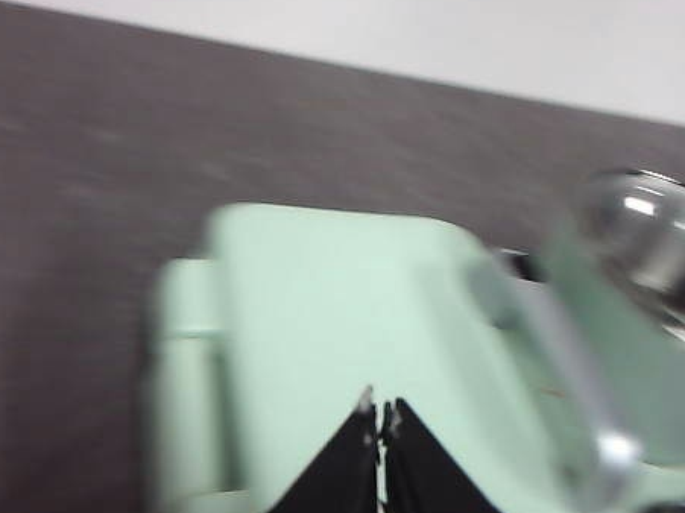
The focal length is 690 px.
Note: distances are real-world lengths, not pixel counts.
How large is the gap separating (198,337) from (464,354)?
0.128 metres

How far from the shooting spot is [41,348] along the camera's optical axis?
1.233 feet

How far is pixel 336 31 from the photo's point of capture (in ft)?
2.379

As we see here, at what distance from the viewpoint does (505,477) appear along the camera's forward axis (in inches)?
11.44

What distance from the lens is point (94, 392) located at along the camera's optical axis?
0.366 metres

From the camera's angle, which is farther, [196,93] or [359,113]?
[359,113]

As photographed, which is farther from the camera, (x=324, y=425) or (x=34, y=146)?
(x=34, y=146)

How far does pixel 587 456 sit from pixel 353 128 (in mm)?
435

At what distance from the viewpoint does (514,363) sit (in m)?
0.338

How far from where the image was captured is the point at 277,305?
1.076 ft

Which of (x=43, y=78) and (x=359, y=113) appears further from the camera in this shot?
(x=359, y=113)

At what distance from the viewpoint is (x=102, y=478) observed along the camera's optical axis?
0.334 metres

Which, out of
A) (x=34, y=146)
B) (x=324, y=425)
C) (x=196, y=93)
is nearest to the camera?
(x=324, y=425)

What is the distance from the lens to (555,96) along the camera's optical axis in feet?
2.829

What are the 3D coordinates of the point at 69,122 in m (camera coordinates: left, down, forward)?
(0.201, -0.099, 0.525)

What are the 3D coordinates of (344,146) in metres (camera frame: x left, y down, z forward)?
(-0.001, -0.100, 0.624)

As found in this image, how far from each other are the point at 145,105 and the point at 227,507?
398 mm

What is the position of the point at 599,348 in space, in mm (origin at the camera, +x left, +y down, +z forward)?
(-133, 48, 352)

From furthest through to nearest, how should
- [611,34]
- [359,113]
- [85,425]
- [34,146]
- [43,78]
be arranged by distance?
[611,34], [359,113], [43,78], [34,146], [85,425]

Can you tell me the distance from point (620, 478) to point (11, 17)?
0.593 metres

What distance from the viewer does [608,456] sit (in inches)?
10.88

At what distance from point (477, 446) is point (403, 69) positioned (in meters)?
0.564

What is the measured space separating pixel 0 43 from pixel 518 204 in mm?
464
